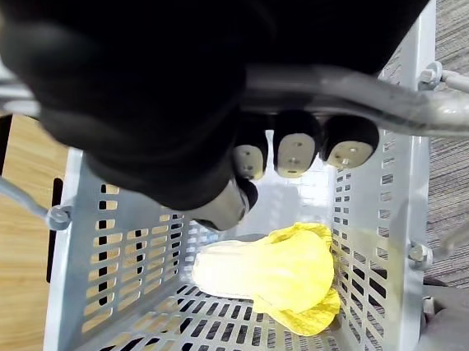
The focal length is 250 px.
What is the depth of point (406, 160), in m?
0.16
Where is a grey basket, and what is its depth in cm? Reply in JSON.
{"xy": [127, 310], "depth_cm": 26.7}
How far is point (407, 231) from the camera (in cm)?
15.8
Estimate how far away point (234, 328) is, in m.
0.27
